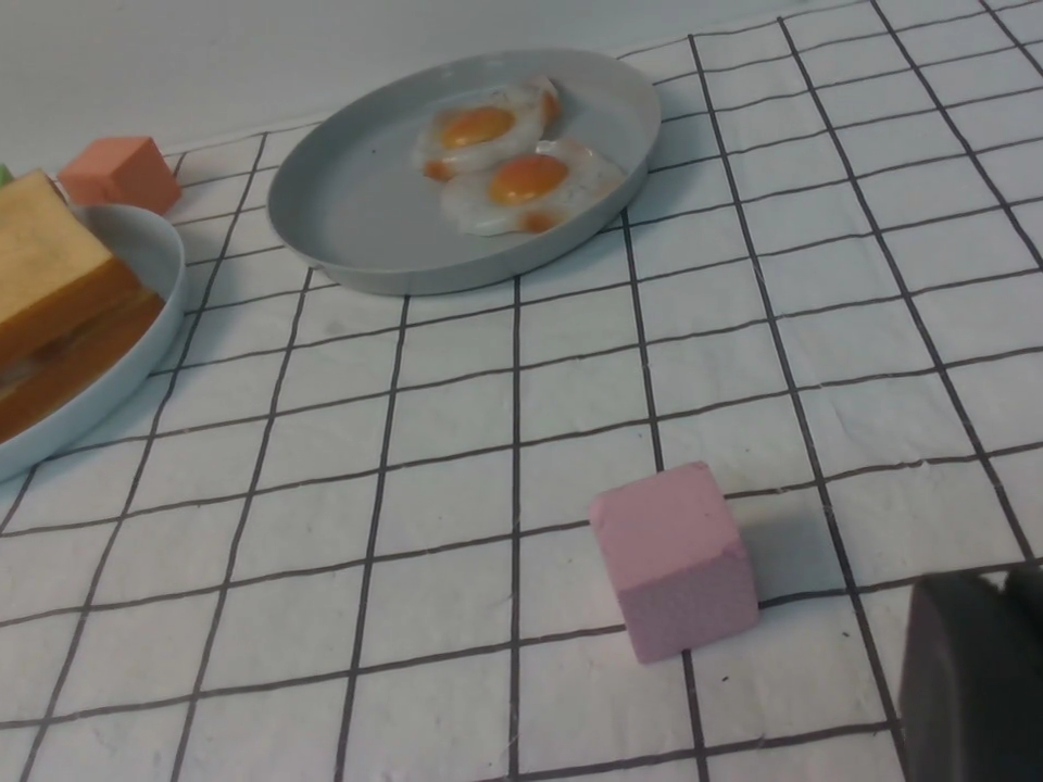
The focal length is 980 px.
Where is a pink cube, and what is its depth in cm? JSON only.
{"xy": [678, 566], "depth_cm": 24.5}
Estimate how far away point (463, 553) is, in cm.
31.0
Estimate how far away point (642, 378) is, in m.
0.350
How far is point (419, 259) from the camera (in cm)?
42.6
